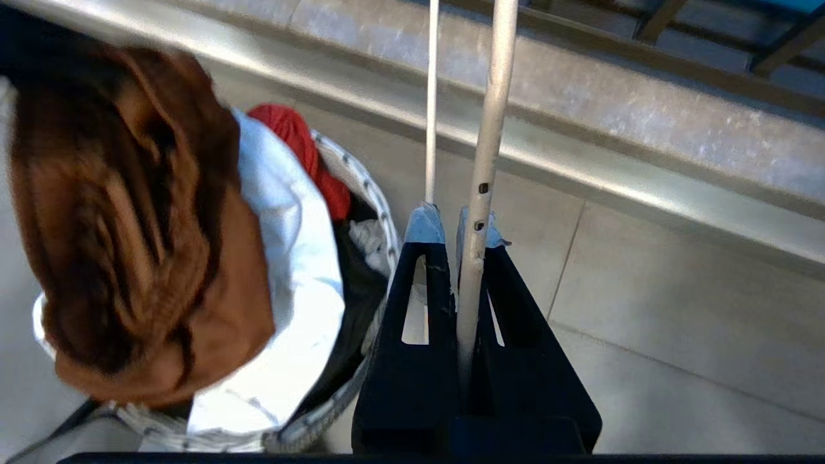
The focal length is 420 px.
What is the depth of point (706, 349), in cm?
71.6
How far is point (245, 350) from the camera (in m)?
0.37
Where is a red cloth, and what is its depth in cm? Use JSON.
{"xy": [281, 118], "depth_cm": 43.3}
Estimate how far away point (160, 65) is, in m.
0.33
